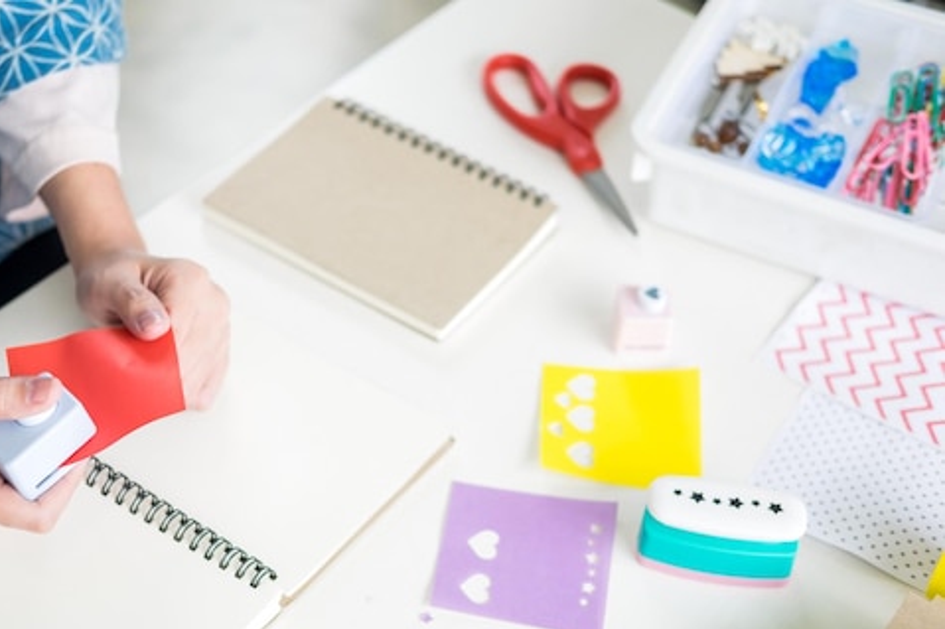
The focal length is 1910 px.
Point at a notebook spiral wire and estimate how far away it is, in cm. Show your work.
Position in the image: (442, 152)
Endpoints: (334, 101), (545, 200)
Size in the image = √((545 - 334)² + (200 - 101)²) = 233 px
Physical size ≈ 15.0 cm
Distance = focal length × physical size / size in the image = 1910 × 15.0 / 233 = 123.0 cm
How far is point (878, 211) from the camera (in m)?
1.113
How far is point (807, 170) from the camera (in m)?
1.151
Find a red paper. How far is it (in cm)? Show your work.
Position in the image: (109, 379)
Endpoints: (6, 351), (184, 399)
Size in the image = √((184 - 6)² + (399 - 351)²) = 184 px
Physical size ≈ 10.2 cm
Distance = focal length × physical size / size in the image = 1910 × 10.2 / 184 = 105.9 cm
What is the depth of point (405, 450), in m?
1.082
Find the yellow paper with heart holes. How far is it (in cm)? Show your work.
Position in the image: (620, 422)
Endpoints: (539, 419), (699, 426)
Size in the image = √((699 - 539)² + (426 - 419)²) = 160 px
Physical size ≈ 9.2 cm
Distance = focal length × physical size / size in the image = 1910 × 9.2 / 160 = 109.8 cm
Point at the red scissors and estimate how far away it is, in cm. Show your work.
Position in the image: (563, 119)
Endpoints: (508, 54), (636, 231)
Size in the image = √((636 - 508)² + (231 - 54)²) = 218 px
Physical size ≈ 14.5 cm
Distance = focal length × physical size / size in the image = 1910 × 14.5 / 218 = 127.0 cm
